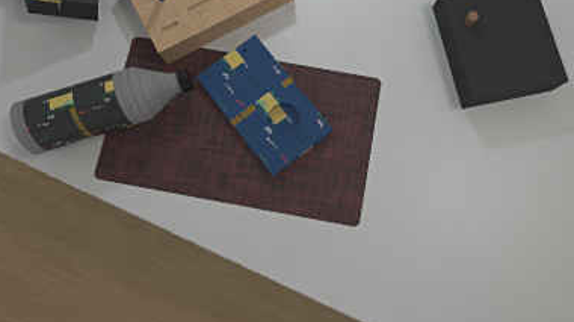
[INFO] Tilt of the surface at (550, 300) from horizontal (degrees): 0
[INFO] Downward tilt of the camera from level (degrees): 81
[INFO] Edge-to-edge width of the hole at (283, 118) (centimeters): 4.2
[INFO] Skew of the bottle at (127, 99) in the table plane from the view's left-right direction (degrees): 18
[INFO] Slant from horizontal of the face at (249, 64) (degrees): 0
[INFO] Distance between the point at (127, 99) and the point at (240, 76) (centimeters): 14.4
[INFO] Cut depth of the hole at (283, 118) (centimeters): 1.0
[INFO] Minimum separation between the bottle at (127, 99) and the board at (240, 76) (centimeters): 1.1
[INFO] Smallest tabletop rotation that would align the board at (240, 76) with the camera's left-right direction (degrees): 52
